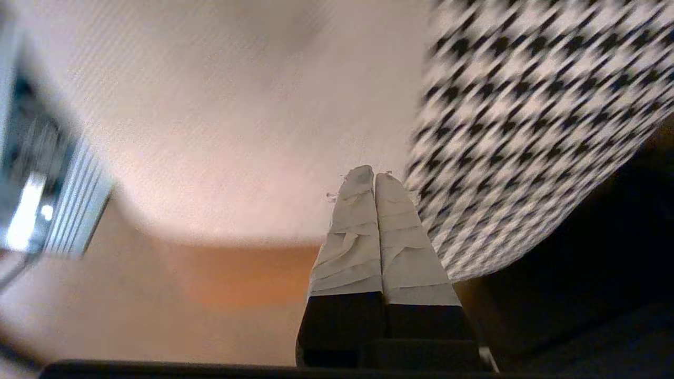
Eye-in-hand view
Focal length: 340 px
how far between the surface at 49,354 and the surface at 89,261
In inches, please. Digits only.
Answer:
12.0
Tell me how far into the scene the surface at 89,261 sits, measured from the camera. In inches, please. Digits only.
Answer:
16.0
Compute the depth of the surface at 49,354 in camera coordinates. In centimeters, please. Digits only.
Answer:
56.7
